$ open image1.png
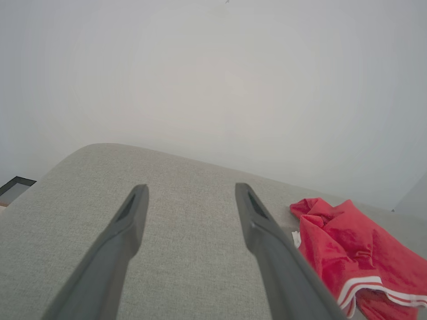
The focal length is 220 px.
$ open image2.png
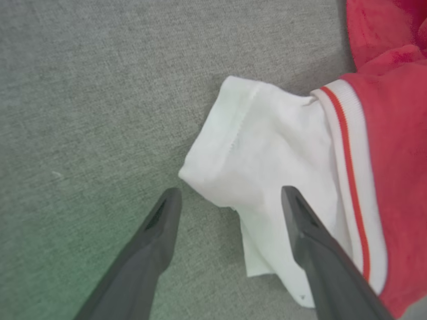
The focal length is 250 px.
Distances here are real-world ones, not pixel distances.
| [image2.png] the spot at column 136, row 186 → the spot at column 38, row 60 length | 6.6 centimetres |
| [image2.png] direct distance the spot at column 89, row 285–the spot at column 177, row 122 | 8.0 centimetres |
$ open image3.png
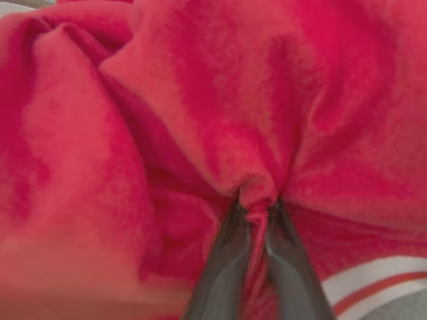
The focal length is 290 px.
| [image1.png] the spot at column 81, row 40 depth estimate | 47.5 centimetres |
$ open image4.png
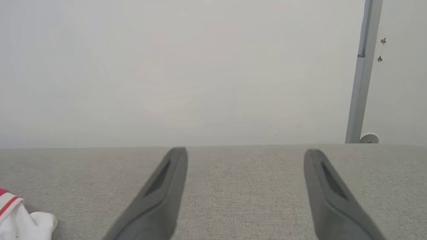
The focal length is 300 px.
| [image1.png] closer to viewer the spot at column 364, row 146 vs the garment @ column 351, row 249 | the garment @ column 351, row 249 |
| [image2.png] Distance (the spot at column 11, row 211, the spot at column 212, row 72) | 10.5 centimetres |
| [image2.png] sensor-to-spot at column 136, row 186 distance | 11.7 centimetres |
